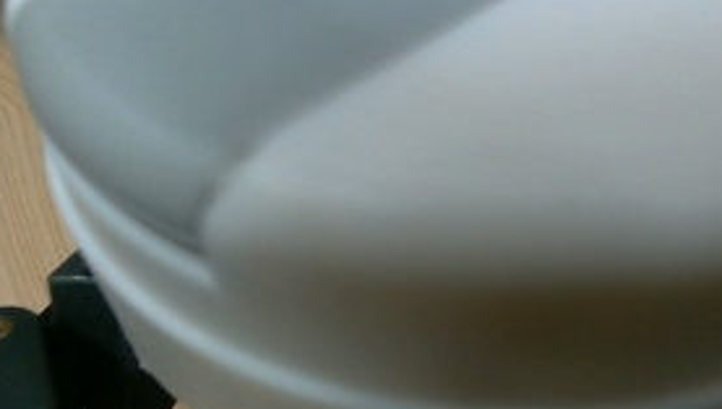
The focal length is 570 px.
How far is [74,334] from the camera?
7.5 cm

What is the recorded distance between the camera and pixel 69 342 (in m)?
0.07

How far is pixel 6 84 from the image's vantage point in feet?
0.79

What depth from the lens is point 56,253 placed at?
17.6 centimetres

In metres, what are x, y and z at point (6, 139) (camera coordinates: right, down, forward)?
(-0.135, -0.025, 0.216)

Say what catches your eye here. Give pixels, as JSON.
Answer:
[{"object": "tub", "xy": [501, 188]}]

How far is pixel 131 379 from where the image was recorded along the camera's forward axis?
0.250 feet

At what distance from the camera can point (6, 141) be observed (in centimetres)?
21.5

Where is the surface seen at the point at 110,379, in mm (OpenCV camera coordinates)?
(-33, 23, 76)

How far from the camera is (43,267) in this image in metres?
0.17

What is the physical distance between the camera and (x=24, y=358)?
0.06 meters
